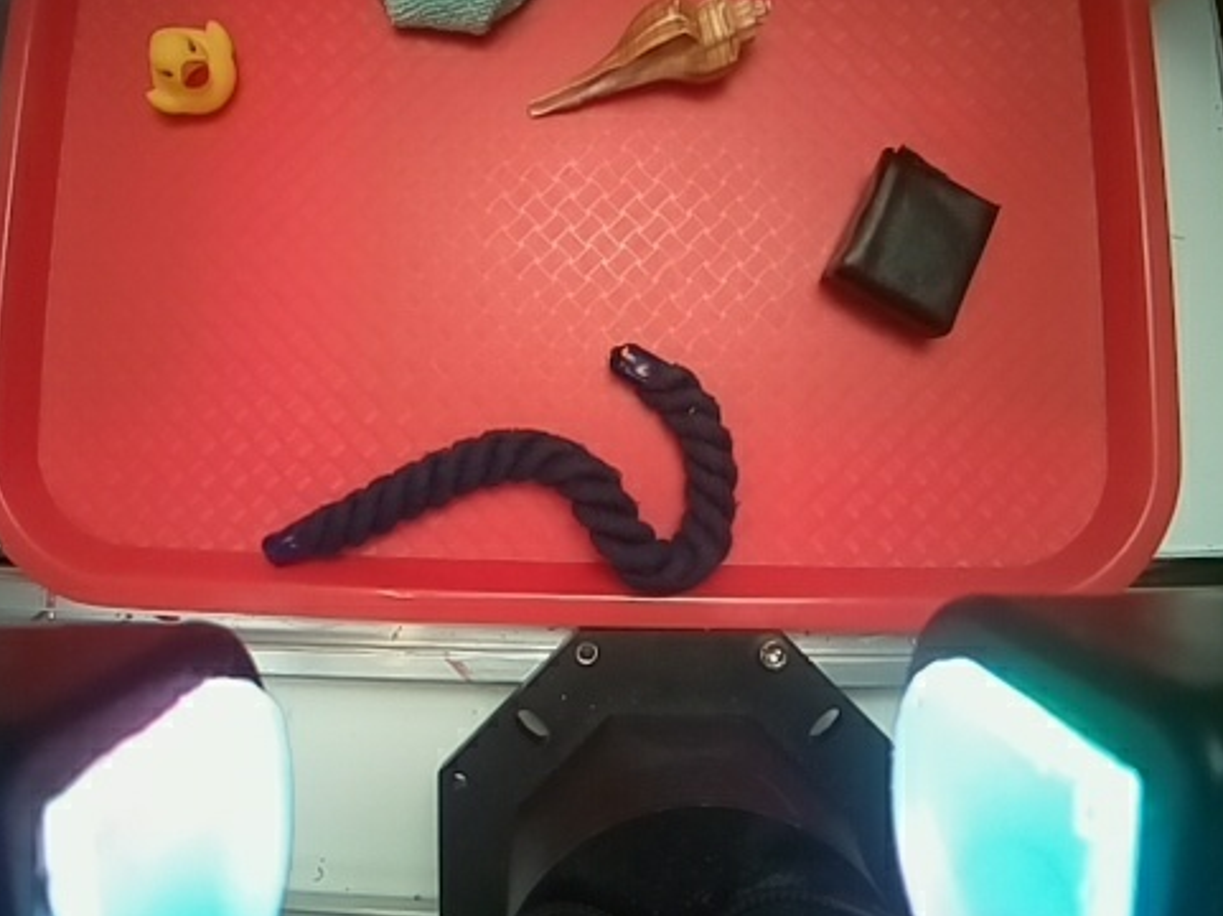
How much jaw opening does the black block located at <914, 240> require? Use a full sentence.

Width-wise, the black block located at <914, 240> comes in at 4.4 centimeters.

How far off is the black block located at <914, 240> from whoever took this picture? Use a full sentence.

The black block located at <914, 240> is at a depth of 27.5 centimeters.

